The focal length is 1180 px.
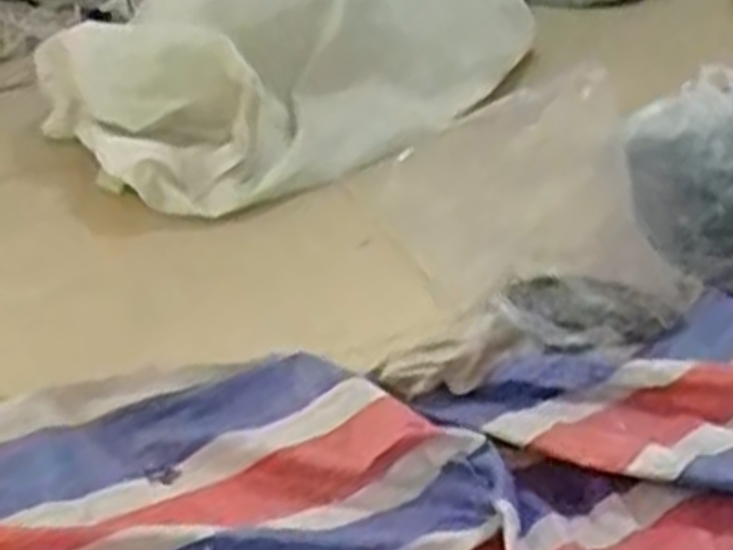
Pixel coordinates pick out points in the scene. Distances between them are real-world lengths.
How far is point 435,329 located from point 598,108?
28.8cm

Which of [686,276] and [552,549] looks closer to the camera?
[552,549]

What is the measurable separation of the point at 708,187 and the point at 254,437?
531 mm

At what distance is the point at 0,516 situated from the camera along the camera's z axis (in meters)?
1.043

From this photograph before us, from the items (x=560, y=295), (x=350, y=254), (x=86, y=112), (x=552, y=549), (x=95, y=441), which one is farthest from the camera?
(x=86, y=112)

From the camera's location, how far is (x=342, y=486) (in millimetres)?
1024

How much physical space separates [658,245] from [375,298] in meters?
0.303

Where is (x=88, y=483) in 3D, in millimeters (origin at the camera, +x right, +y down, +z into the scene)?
(-254, 191, 1077)

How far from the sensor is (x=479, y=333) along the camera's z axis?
42.47 inches

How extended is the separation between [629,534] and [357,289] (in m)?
0.459

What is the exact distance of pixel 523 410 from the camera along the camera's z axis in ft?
3.424

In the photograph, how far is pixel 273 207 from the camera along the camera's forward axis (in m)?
1.499

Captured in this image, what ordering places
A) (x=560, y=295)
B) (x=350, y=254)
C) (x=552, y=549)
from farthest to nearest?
1. (x=350, y=254)
2. (x=560, y=295)
3. (x=552, y=549)

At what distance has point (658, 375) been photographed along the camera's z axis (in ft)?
3.629

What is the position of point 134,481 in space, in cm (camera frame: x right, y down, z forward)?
(-21.1, 18.7, 107.0)

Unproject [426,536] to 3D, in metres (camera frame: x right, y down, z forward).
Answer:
(0.048, 0.210, 0.960)

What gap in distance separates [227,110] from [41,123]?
35.8 cm

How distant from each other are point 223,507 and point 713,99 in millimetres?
683

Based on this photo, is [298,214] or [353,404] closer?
[353,404]

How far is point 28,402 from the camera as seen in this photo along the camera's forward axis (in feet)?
3.648

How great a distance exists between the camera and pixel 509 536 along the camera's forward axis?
93.5 cm

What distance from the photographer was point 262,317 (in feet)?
4.544

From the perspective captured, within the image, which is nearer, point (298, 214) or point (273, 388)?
point (273, 388)
